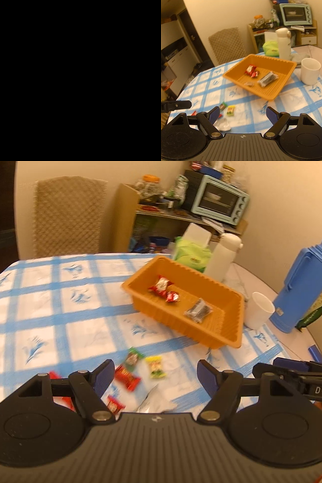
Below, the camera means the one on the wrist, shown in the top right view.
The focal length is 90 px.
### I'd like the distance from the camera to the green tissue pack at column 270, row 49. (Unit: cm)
The green tissue pack at column 270, row 49 sits about 51.0cm away.

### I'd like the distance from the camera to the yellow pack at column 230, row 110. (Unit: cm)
The yellow pack at column 230, row 110 sits about 32.9cm away.

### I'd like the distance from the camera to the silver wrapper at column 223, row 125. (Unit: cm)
The silver wrapper at column 223, row 125 sits about 28.9cm away.

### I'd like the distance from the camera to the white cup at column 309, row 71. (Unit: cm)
The white cup at column 309, row 71 sits about 25.7cm away.

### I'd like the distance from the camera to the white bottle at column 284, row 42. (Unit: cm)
The white bottle at column 284, row 42 sits about 37.8cm away.

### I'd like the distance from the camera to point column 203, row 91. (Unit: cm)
Point column 203, row 91 sits about 49.4cm away.

